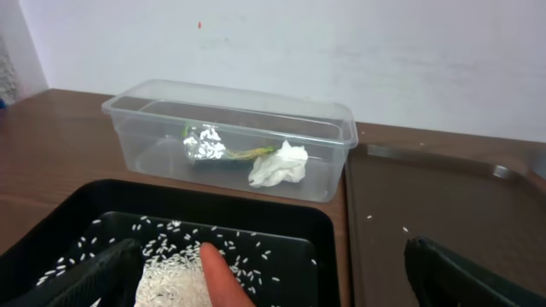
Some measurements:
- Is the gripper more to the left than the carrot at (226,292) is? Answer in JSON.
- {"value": false}
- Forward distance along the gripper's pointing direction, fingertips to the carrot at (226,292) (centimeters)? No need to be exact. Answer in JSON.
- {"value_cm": 8}
